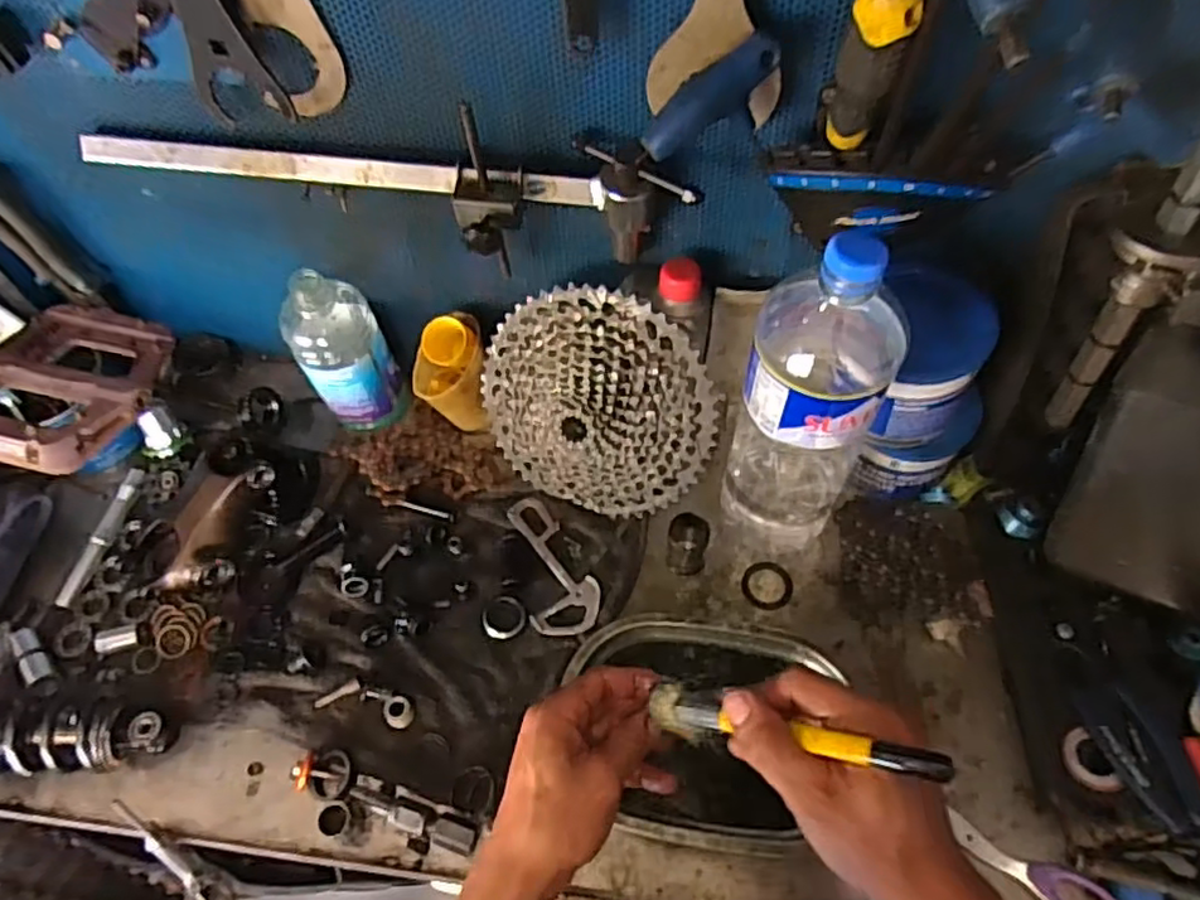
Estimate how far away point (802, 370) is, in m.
0.487
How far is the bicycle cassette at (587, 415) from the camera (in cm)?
60.9
